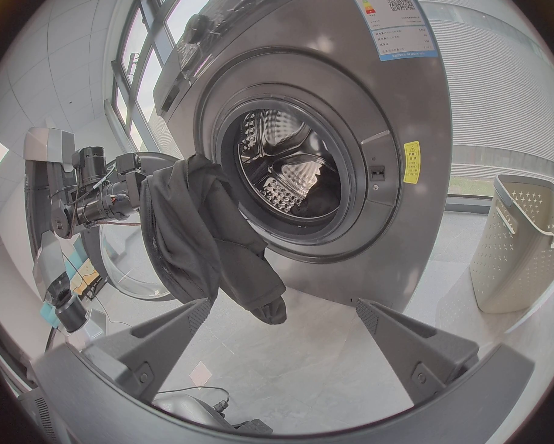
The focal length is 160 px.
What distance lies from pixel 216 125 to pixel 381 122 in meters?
0.29

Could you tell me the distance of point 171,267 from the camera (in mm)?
167

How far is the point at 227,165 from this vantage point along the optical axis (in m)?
0.36

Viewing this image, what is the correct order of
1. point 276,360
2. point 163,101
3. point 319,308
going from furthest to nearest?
point 319,308 > point 276,360 > point 163,101

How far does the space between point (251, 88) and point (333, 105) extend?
128 millimetres

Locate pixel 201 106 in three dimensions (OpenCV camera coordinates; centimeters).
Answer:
(-15.5, -23.4, 25.8)

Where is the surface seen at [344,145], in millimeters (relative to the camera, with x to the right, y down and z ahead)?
(91, -103, 189)

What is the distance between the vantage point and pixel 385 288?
1.026 feet

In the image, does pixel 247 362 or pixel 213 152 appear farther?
pixel 247 362

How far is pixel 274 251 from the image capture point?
480mm

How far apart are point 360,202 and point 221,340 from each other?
0.68m

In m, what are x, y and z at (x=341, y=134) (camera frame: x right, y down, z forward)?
(0.085, -0.116, 0.184)

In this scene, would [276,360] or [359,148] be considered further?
[276,360]

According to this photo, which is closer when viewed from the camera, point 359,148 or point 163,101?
point 359,148

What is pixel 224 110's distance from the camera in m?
0.25

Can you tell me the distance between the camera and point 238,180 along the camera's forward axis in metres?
0.41

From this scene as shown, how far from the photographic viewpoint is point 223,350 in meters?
0.48

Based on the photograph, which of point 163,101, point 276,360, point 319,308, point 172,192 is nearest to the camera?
point 172,192

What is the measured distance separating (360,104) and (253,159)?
1.562 feet

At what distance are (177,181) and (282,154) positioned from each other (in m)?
0.49

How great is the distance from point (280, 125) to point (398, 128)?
0.47 m

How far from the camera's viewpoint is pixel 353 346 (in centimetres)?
36.2

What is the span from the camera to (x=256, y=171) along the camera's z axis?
562 mm
